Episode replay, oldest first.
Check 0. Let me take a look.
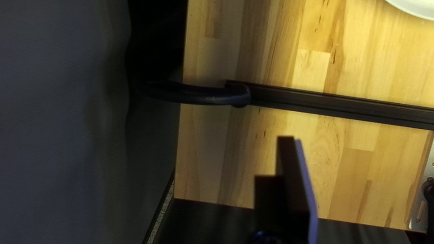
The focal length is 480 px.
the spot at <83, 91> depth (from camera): 51.8 centimeters
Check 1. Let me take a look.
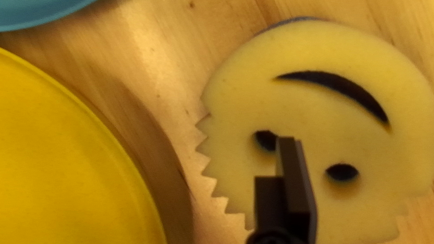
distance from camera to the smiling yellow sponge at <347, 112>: 18.8 centimeters
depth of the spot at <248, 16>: 22.6 centimeters
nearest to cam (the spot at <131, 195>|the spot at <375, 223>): the spot at <375, 223>
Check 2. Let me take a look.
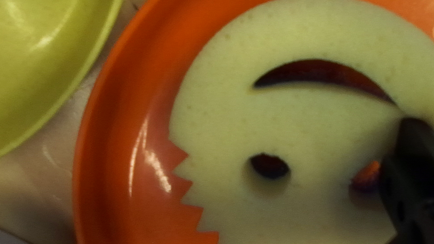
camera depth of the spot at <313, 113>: 14.8 centimeters
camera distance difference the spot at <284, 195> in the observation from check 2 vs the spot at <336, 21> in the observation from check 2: 2.6 centimeters
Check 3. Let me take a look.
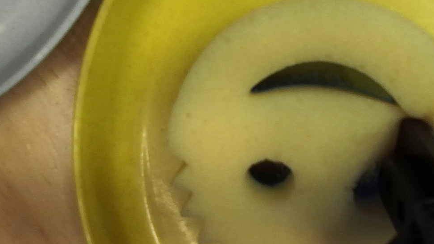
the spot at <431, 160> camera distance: 12.4 centimeters
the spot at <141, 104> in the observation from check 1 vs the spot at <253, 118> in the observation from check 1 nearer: the spot at <253, 118> in the observation from check 1
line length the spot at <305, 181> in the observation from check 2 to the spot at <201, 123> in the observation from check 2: 4.0 centimeters
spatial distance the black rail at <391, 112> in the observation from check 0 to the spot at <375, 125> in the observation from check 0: 2.3 centimeters
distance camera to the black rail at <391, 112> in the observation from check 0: 50.6 centimeters
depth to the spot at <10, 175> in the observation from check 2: 20.7 centimeters
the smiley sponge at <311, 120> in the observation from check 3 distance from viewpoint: 14.6 centimeters
